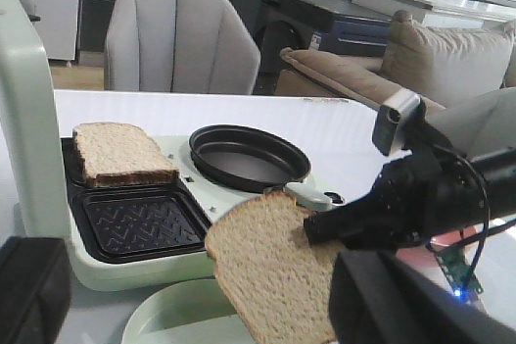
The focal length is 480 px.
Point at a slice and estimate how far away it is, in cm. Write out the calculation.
Pixel: (273, 276)
Endpoints: (233, 304), (341, 244)
Size in the image = √((341 - 233)² + (304 - 244)²) = 124 px
Actual size ≈ 10.1 cm
Depth = focal length · actual size / size in the image = 480 · 10.1 / 124 = 39.1 cm
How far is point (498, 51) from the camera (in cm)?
212.8
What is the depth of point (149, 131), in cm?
81.8
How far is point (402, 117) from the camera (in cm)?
39.6
